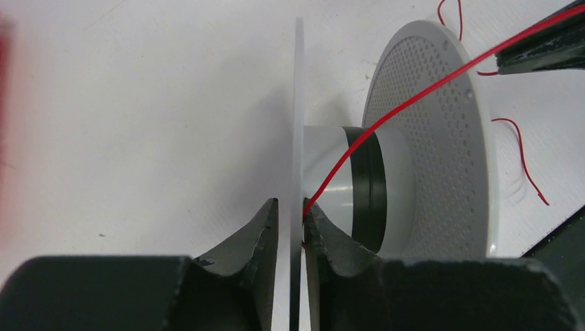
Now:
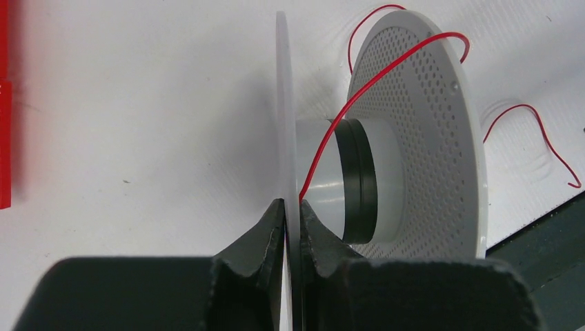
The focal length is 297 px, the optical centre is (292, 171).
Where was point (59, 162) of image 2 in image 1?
[33, 219]
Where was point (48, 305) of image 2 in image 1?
on the gripper
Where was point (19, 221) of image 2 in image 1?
out of view
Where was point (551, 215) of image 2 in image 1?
[548, 240]
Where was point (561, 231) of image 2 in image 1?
[562, 256]
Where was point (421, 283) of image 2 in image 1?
on the gripper
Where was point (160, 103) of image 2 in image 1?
[138, 152]
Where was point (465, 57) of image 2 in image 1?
hidden
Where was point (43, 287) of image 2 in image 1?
on the gripper
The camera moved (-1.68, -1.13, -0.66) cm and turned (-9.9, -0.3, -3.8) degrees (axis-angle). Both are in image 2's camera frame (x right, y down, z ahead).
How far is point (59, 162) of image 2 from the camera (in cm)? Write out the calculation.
In image 1: (33, 219)
Lens distortion: small
Without the rotation = (33, 219) rotated by (9.9, 0.3, 3.8) degrees = (37, 150)
Disparity in x = 37 − 59 = -22 px
Pixels from centre = 37 − 292 = -255 px
Depth = (focal length × move right − pixels from centre × move ahead) ÷ disparity = (297 × (-1.68) − (-255) × (-0.66)) ÷ (-22) = (-498.96 − 168.3) ÷ (-22) = -667.26 ÷ (-22) = 30.3 cm
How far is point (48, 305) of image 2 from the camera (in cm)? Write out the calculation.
In image 1: it moves with the camera, so can't triangulate
Depth by eye ≈ 2.9 cm
